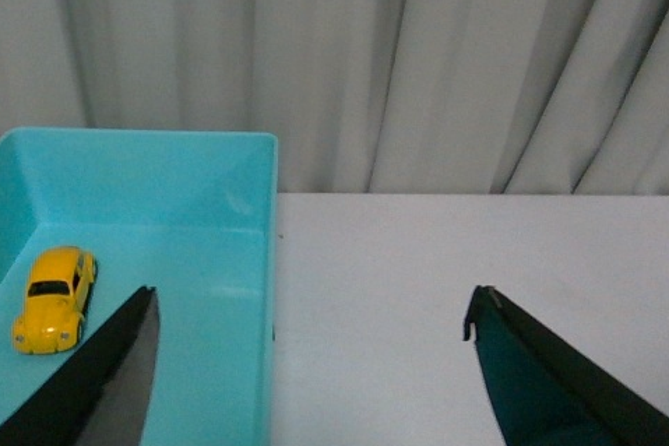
> What's the actual width across the beetle at (56,301)? Report lengths in centimetres. Round it.
4
> How long is the beetle at (56,301)? Report lengths in centimetres. Round it.
9
> From the camera's point of view, is the teal tray at (229,161) or the beetle at (56,301) farther away?
teal tray
